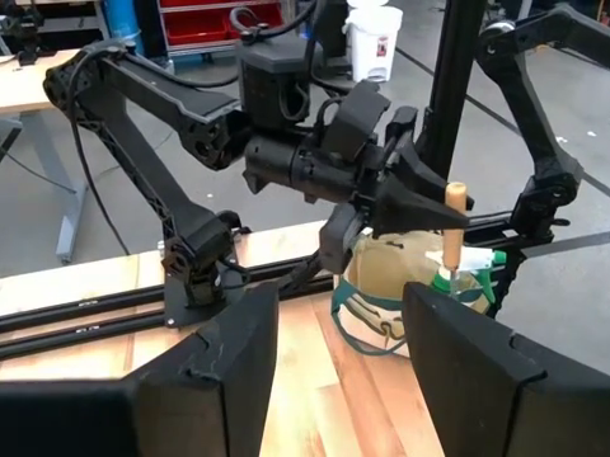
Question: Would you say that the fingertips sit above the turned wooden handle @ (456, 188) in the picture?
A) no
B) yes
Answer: A)

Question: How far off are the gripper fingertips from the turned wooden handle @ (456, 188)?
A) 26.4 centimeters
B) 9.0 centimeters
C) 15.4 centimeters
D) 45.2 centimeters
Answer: A)

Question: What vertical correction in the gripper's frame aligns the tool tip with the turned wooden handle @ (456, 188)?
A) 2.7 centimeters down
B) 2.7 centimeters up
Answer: A)

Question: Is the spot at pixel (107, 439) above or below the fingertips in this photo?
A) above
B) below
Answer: B)

